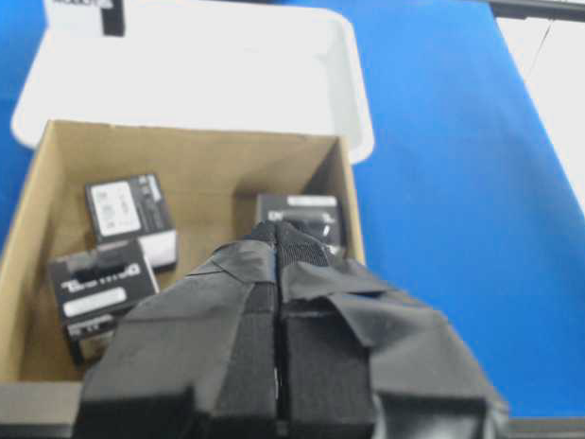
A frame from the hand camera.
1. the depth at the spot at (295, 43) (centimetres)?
About 57.9 centimetres.
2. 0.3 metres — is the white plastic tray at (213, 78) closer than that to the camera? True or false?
false
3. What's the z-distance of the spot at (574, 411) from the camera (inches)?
Maybe 14.8 inches.
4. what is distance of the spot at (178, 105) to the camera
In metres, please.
I'd say 0.514 metres.
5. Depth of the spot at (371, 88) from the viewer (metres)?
I'd estimate 0.564 metres.
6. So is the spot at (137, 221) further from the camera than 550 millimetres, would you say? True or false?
false
